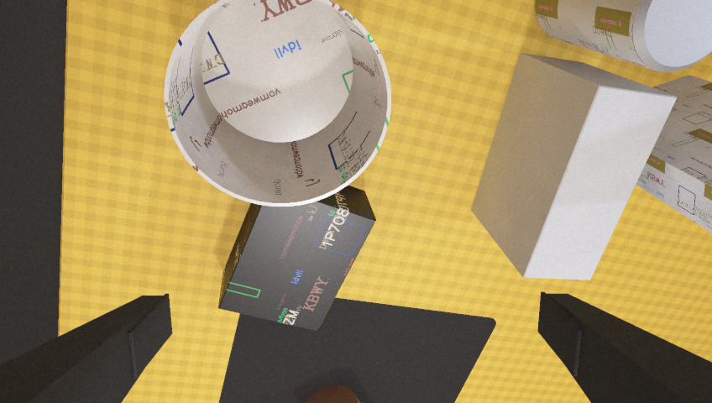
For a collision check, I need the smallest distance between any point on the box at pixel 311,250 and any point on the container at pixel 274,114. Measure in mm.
9 mm
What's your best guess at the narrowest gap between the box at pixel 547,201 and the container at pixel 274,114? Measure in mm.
127 mm
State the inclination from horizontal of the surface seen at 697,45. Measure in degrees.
0 deg
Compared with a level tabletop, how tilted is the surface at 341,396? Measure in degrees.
90 deg
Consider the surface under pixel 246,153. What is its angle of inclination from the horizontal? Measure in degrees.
84 deg
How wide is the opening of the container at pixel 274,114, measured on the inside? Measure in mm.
125 mm
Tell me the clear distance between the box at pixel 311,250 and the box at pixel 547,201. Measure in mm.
107 mm
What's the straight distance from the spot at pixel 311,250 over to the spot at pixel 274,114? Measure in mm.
112 mm
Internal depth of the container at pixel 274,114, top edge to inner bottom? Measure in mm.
93 mm
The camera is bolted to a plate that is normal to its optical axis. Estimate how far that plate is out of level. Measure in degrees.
30 deg
